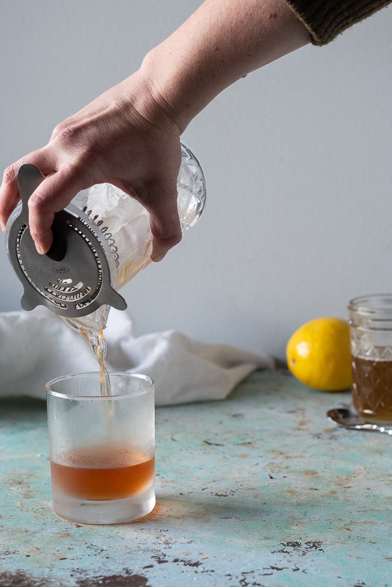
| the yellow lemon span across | 6cm |
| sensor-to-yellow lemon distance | 90cm |
